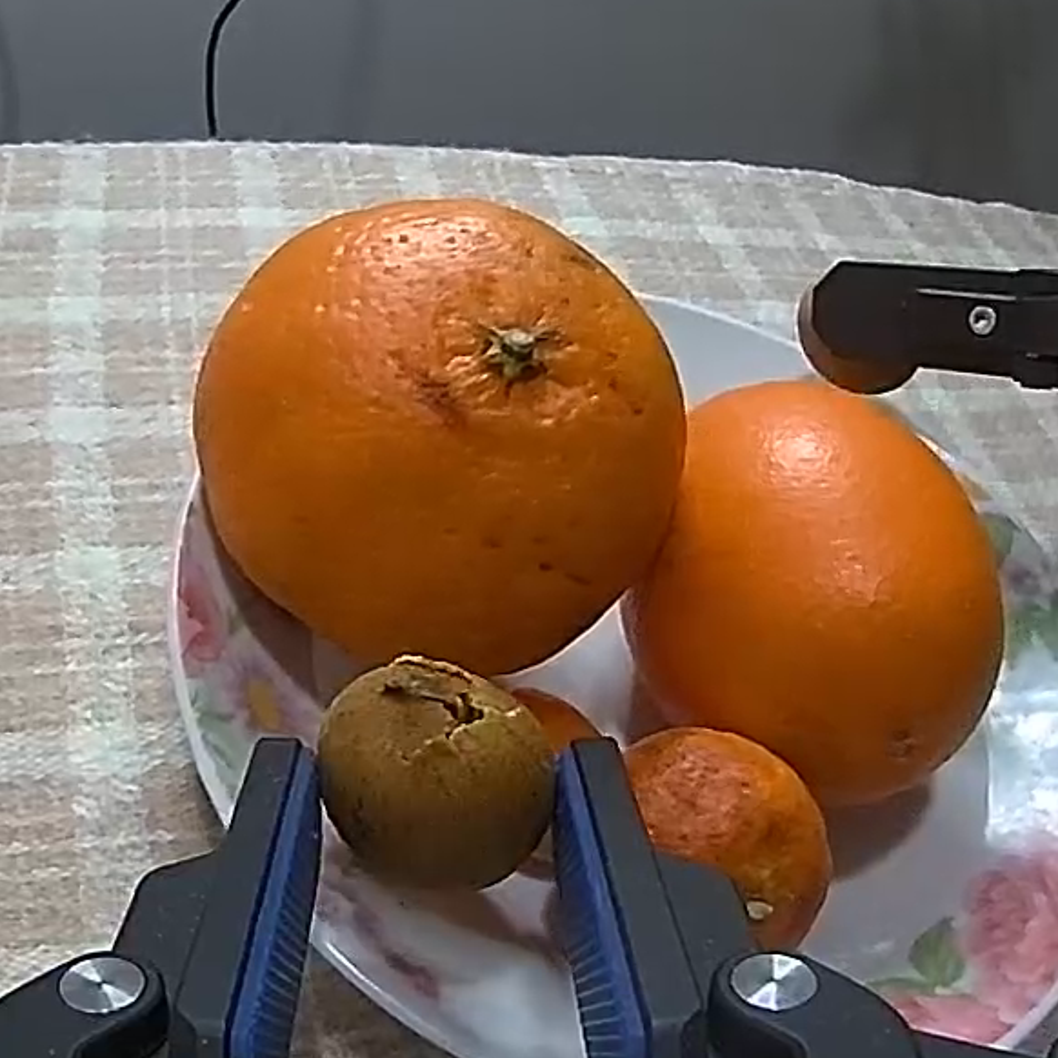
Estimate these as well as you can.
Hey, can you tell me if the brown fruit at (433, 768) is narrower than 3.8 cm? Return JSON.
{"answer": true}
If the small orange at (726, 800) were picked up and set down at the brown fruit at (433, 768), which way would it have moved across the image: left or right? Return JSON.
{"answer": "left"}
